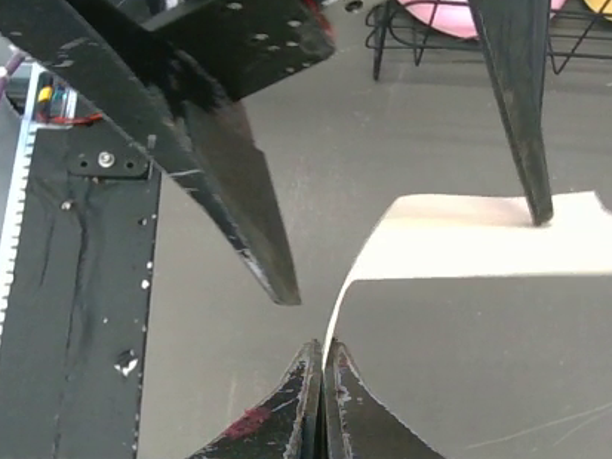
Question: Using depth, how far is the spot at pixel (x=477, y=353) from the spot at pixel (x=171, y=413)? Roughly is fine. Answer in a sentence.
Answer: I get 10 in.

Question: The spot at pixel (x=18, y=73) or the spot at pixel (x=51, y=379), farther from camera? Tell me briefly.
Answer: The spot at pixel (x=18, y=73), I'd say.

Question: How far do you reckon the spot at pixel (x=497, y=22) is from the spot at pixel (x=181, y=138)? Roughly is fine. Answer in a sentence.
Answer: They're about 3 in apart.

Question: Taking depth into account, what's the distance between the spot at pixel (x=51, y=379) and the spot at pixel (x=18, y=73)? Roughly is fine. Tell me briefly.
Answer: 12 in

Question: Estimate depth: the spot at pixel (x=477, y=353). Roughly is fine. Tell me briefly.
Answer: Depth: 19 in.

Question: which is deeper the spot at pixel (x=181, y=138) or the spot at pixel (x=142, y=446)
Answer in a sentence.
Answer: The spot at pixel (x=142, y=446) is farther.

